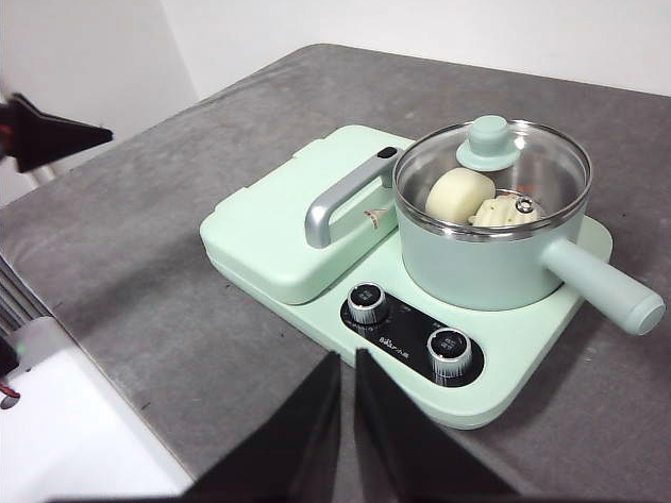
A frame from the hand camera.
Which is further off, the spot at x=302, y=273 or the spot at x=171, y=97? Return JSON.
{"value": "spot at x=171, y=97"}
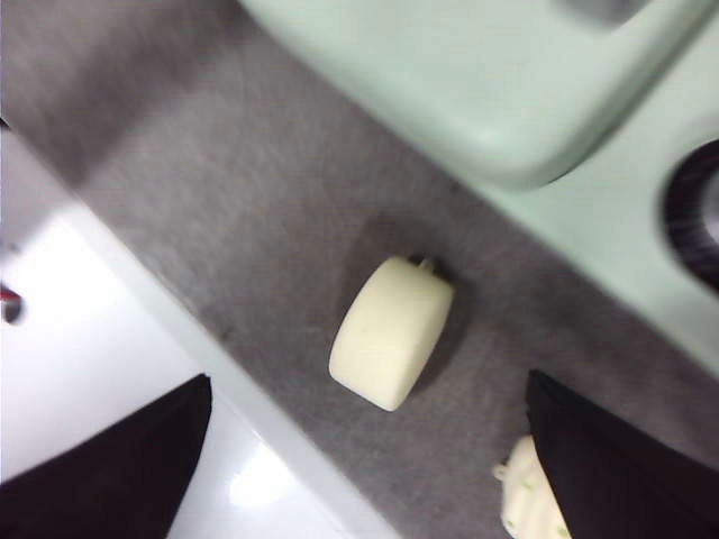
Which is further off, the spot at x=327, y=60 or the spot at x=229, y=173? Return JSON.
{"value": "spot at x=229, y=173"}
